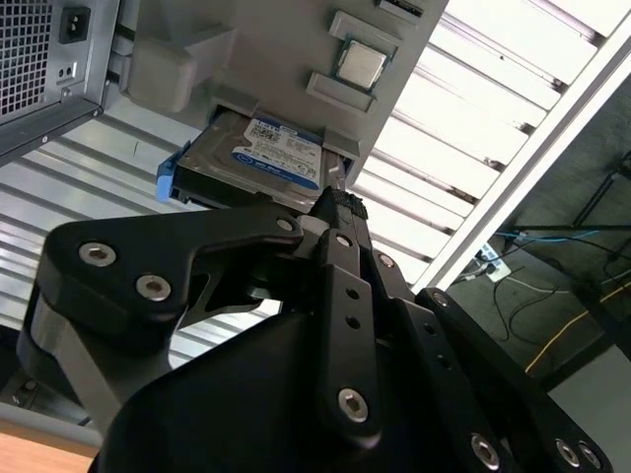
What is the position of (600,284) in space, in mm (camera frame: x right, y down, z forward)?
(1040, 180, 1401)

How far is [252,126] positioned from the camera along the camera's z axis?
0.297 metres

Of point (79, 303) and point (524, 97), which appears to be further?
point (524, 97)

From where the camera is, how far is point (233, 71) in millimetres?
324

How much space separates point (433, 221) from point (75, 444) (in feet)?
5.110

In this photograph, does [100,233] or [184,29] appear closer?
[100,233]

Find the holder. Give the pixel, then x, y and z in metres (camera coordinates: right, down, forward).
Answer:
[267, 50], at (-0.037, -0.148, 0.314)

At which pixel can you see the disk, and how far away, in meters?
[264,157], 0.261 meters

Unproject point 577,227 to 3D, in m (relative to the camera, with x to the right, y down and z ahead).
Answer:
(0.805, -0.023, 1.183)

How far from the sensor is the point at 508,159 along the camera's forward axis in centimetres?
36.1

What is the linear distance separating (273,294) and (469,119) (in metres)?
0.303

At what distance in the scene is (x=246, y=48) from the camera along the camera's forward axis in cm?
31.4

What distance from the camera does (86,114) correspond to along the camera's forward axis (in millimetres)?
324

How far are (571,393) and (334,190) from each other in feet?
6.393

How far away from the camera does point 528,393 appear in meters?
0.091

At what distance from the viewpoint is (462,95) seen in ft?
1.097

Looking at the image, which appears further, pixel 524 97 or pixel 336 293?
pixel 524 97

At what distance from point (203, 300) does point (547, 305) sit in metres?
1.709

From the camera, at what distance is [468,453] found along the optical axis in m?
0.063
